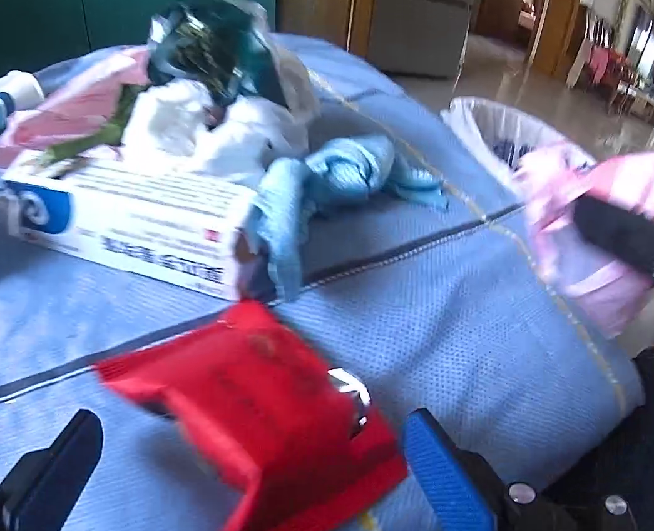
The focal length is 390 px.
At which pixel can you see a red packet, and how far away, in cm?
(260, 405), 9.7 cm

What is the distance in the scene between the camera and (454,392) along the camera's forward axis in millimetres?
142

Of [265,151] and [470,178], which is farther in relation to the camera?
[470,178]

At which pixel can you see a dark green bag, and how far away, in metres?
(217, 49), 0.155 metres

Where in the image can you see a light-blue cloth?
[329,180]

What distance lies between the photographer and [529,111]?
2050 millimetres

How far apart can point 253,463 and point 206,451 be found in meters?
0.018

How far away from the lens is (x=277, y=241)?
0.425ft

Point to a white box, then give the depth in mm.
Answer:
(141, 224), 137 mm

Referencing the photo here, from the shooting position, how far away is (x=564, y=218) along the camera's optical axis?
0.118 m

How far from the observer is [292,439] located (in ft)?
0.298

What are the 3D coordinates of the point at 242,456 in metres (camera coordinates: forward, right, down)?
(0.082, -0.019, 0.045)

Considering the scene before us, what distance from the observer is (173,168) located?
15.4 cm

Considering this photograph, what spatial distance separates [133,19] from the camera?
4.057 ft

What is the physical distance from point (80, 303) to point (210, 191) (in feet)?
0.251

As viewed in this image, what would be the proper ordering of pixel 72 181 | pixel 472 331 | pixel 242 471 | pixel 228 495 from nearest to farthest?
1. pixel 242 471
2. pixel 228 495
3. pixel 72 181
4. pixel 472 331

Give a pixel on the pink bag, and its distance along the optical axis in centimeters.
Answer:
(573, 254), 12.1 centimeters

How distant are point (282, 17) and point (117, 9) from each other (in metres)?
0.732

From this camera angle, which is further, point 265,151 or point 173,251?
point 265,151

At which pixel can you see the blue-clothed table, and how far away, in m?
(15, 356), 0.117 m

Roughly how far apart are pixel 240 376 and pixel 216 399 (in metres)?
0.012

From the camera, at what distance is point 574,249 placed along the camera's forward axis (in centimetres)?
12.0

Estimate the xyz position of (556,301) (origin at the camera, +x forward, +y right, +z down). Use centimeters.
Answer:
(19.1, 13.2, 1.6)
